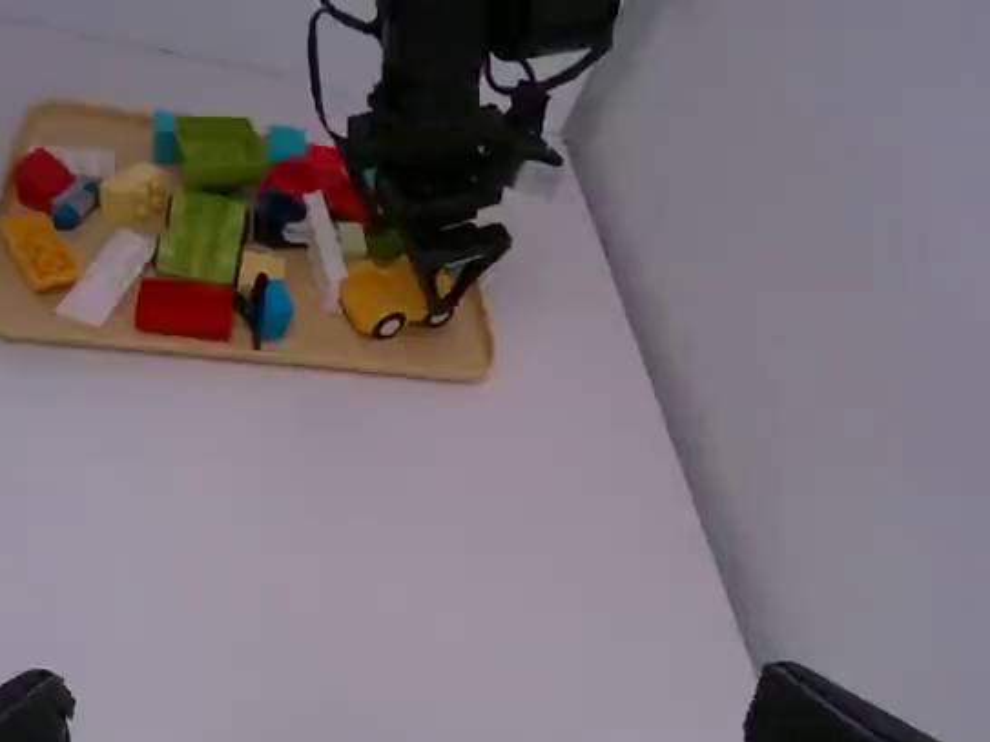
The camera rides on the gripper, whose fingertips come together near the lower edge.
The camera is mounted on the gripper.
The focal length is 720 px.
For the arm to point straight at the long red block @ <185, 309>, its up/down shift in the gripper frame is 58mm down.
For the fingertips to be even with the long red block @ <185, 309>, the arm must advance 416mm.
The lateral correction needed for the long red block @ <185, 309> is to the left.
